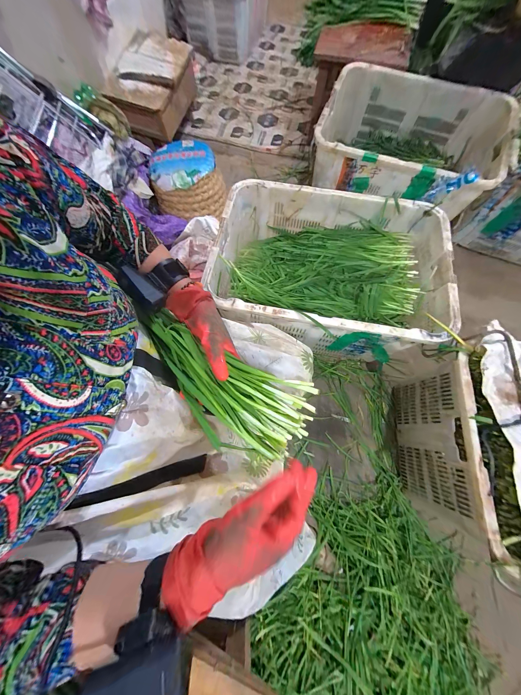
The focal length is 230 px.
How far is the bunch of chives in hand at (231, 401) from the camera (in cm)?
31.4
